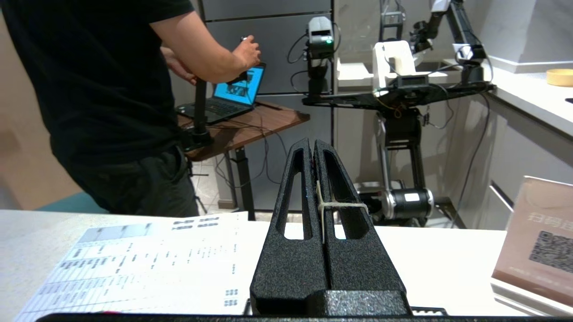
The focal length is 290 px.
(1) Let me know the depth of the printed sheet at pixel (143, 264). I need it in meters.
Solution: about 0.449 m
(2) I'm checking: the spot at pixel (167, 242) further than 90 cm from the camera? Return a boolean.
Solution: false
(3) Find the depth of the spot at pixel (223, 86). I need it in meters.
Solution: about 1.378 m
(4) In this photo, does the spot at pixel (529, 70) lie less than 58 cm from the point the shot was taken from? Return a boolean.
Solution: false
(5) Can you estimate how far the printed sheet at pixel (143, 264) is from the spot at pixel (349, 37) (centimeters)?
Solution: about 185.5 cm
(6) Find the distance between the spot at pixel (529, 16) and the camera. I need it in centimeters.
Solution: about 126.9 cm
